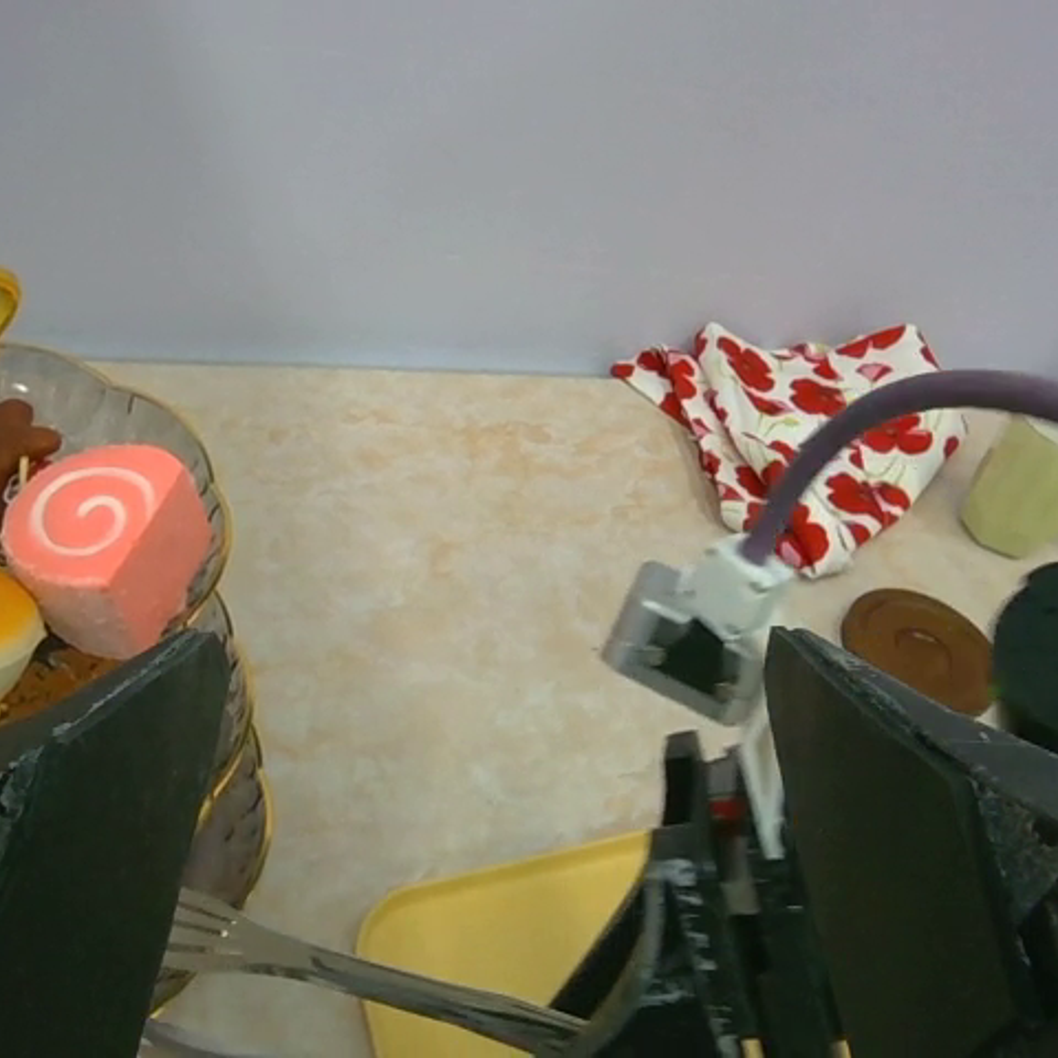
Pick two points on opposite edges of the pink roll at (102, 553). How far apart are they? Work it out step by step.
Real size: about 5.6 cm
Opposite edges: (36, 599), (196, 490)
Size in the image = sqrt((196 - 36)^2 + (599 - 490)^2) = 194 px
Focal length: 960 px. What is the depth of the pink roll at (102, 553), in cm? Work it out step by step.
Depth = focal length * real size / size in the image = 960 * 5.6 / 194 = 27.7 cm
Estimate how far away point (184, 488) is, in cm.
29.1
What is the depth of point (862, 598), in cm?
67.3
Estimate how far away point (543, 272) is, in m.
0.798
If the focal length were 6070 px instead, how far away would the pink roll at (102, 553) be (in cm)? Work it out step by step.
Depth = focal length * real size / size in the image = 6070 * 5.6 / 194 = 175.2 cm
